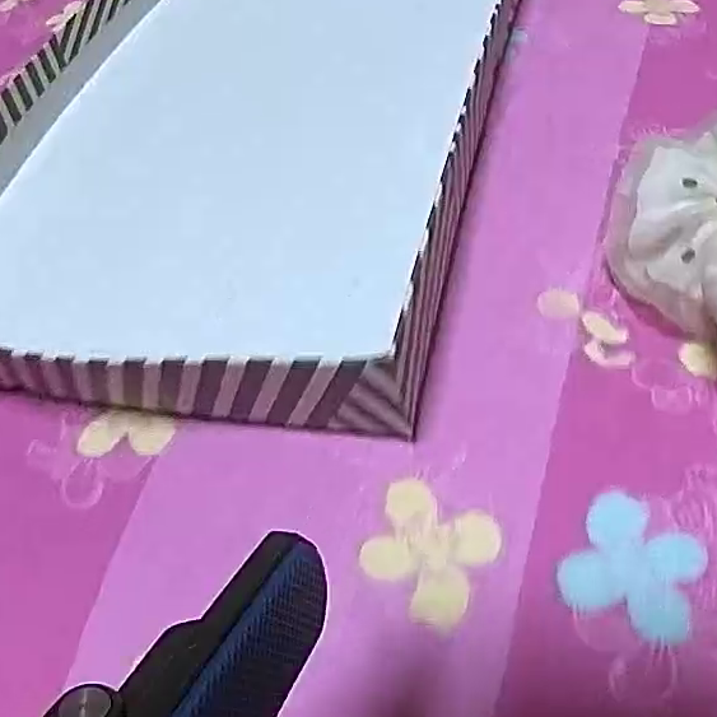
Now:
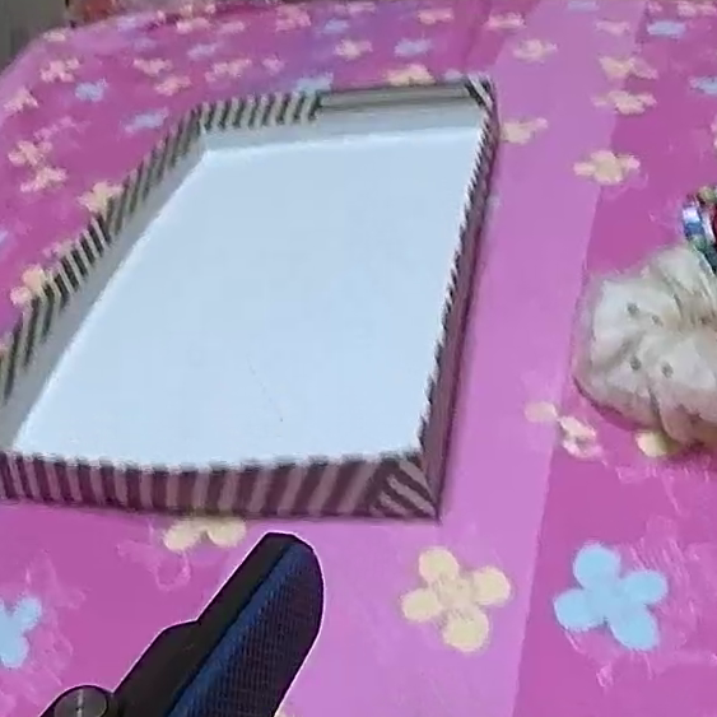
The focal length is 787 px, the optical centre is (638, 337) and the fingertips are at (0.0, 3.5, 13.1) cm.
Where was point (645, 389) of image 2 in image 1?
[698, 288]
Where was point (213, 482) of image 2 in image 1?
[130, 373]
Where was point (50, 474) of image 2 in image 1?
out of view
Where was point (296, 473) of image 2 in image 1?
[232, 371]
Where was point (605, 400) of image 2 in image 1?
[643, 296]
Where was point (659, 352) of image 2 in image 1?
out of view
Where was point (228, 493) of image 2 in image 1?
[150, 387]
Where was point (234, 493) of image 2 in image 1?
[158, 388]
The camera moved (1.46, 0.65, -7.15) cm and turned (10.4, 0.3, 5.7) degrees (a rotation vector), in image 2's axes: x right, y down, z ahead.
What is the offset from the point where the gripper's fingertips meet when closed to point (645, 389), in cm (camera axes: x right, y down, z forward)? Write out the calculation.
In image 1: (698, 288)
Lens distortion: small
Corrected for the turn = (698, 288) rotated by (-10.4, -0.3, -5.7) degrees = (696, 426)
Disparity in x = 696 − 645 = 51 px
Pixels from centre = 696 − 638 = 58 px
Depth = (focal length × move right − pixels from centre × move ahead) / disparity = (787 × 1.46 − 58 × (-7.15)) / 51 = (1149.02 − (-414.7)) / 51 = 1563.72 / 51 = 30.7 cm
Right of the camera = (x − centre x) × depth / focal length = (645 − 638) × 30.7 / 787 = 0.3 cm
Down from the camera = (y − centre y) × depth / focal length = (389 − 337) × 30.7 / 787 = 2.0 cm
From the fingertips = (right, down, depth) − fingertips = (0.3, 2.0, 30.7) − (0.0, 3.5, 13.1) = (0.3, -1.5, 17.6) cm
Would closing now pinch that exact spot? no
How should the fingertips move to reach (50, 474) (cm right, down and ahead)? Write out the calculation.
In image 1: out of view, so can't triangulate
Estimated depth ≈ 24.5 cm
Right of the camera ≈ -23.4 cm
Down from the camera ≈ 5.4 cm
From the fingertips = (right, down, depth) − fingertips = (-23.4, 5.4, 24.5) − (0.0, 3.5, 13.1) = (-23.4, 1.9, 11.4) cm
Would closing now pinch that exact spot? no
